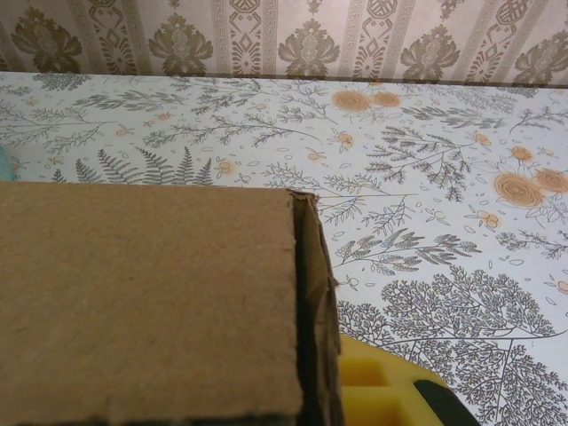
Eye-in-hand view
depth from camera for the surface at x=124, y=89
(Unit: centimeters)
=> Close to 36.3 centimeters.
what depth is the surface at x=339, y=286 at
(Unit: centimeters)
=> Roughly 23.0 centimeters from the viewpoint.
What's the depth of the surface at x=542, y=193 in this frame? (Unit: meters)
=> Roughly 0.299 meters.
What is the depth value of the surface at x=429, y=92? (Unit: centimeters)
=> Somewhere near 39.4 centimeters.
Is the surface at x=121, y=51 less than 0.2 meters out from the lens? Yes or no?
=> no
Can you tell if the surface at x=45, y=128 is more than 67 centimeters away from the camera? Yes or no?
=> no
